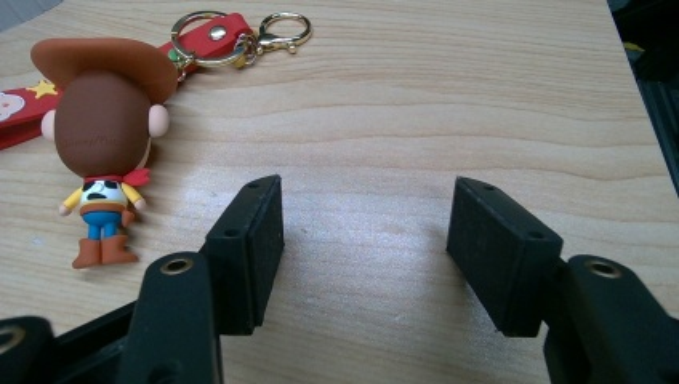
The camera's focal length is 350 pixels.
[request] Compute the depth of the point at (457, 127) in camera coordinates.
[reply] 5.2 in
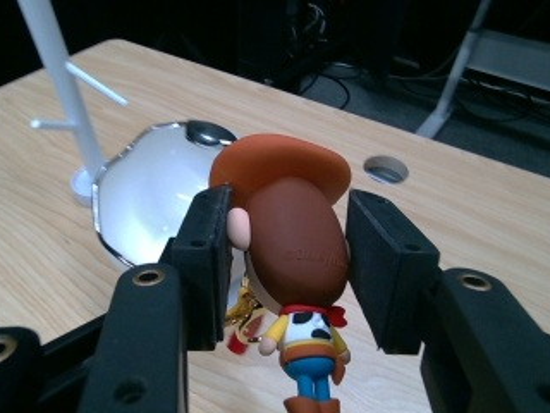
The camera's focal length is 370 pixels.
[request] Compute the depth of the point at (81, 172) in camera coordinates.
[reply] 15.3 in
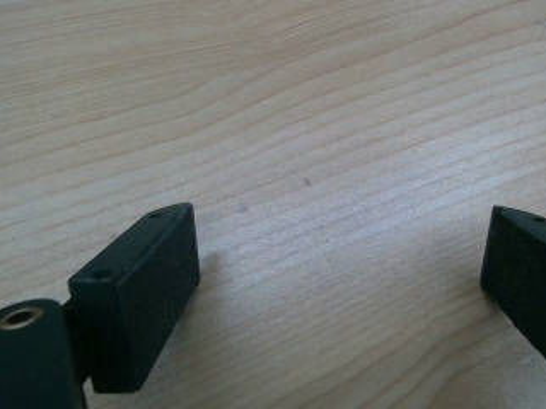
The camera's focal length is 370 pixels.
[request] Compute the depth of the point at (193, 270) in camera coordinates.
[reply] 3.6 in
